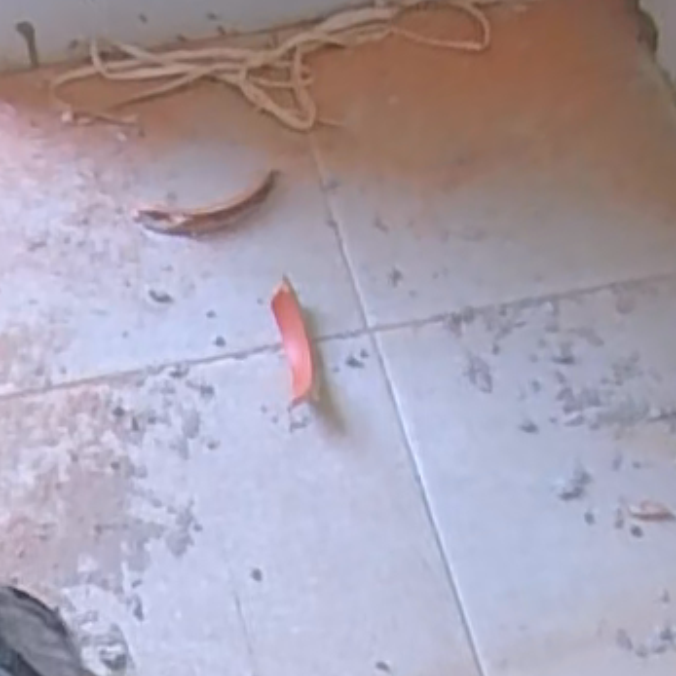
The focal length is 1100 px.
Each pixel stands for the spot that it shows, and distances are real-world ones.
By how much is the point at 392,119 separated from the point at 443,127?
35 millimetres

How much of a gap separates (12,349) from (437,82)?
346mm

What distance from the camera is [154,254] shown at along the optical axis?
0.669 meters

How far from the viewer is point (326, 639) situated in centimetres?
54.9

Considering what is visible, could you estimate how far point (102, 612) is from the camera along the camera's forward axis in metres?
0.545

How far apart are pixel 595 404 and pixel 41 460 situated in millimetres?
313

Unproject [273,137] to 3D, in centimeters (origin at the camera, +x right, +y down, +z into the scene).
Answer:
(-4.3, -13.2, 72.6)

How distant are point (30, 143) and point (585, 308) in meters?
0.369

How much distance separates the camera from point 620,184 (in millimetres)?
733

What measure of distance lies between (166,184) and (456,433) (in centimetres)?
24.4

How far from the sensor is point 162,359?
0.629 m

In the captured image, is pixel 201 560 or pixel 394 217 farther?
pixel 394 217

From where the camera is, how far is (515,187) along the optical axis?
72.2 centimetres

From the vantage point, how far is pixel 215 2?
75.7 cm

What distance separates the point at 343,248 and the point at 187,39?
205mm

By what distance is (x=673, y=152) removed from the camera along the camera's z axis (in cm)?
75.8

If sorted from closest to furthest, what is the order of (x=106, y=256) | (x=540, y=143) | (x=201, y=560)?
(x=201, y=560) < (x=106, y=256) < (x=540, y=143)

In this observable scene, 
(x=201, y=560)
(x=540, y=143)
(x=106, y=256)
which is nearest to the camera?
(x=201, y=560)

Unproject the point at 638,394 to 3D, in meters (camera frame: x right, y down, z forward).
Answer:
(0.174, 0.033, 0.645)

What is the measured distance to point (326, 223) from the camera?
0.691 meters

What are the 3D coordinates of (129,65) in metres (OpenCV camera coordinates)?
(-0.143, -0.187, 0.750)

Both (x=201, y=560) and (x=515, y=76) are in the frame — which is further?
(x=515, y=76)
